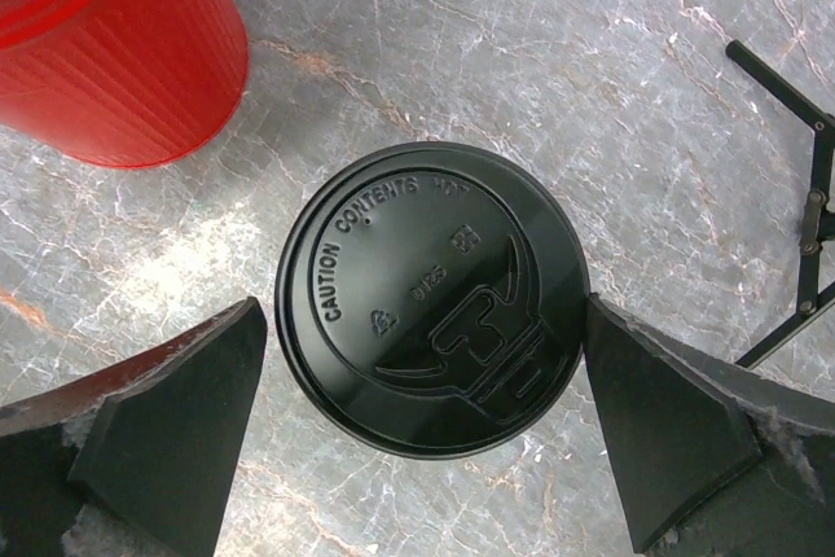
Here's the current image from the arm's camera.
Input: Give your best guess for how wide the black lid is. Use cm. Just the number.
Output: 8.0
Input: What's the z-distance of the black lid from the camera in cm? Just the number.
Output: 14.3
